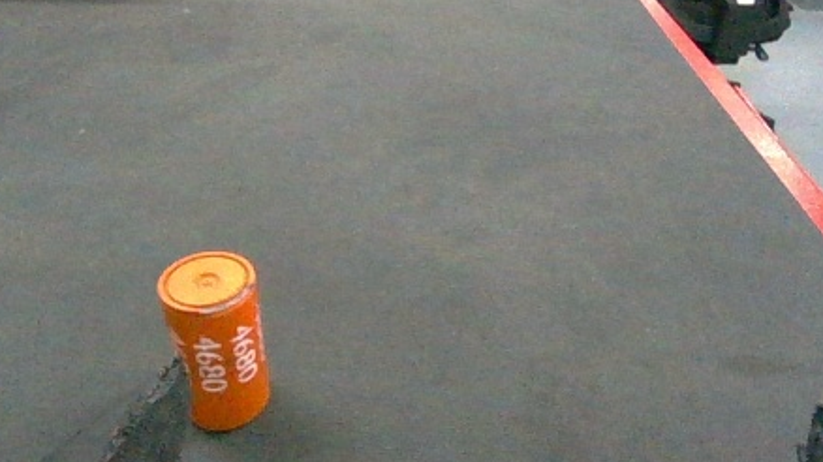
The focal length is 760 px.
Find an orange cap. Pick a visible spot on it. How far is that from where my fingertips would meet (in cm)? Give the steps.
Where the fingertips would meet: pixel (476, 394), depth ~ 10.1 cm
Orange cap: pixel (213, 342), depth ~ 34.9 cm
Ahead = object depth - fingertip depth = 34.9 - 10.1 = 24.8 cm
Right of the fingertips ~ -9.9 cm
Down from the fingertips ~ 3.2 cm
Straight-line distance = sqrt(ahead**2 + right**2 + down**2) = sqrt(24.8**2 + (-9.9)**2 + 3.2**2) = 26.9 cm
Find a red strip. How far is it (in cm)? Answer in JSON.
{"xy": [790, 168], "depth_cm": 65.7}
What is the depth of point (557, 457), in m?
0.37
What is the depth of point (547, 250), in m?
0.54
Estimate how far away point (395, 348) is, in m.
0.44
